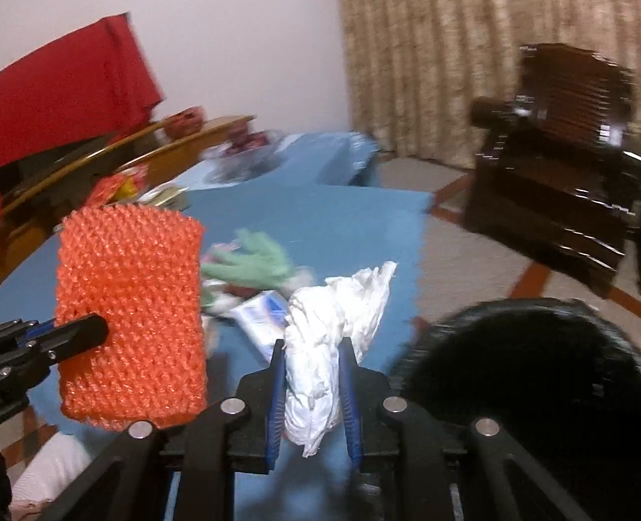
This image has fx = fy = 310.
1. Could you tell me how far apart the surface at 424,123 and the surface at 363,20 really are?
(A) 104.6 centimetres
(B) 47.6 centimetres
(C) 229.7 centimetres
(A)
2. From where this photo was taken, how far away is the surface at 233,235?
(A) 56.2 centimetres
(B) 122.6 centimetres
(A)
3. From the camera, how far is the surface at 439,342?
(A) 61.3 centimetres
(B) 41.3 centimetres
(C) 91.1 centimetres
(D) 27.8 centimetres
(D)
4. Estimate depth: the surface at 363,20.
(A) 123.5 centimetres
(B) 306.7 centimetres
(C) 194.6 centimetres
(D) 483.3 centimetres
(C)
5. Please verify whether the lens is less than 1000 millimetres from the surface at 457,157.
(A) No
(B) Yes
(A)
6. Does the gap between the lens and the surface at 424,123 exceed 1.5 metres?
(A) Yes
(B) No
(A)
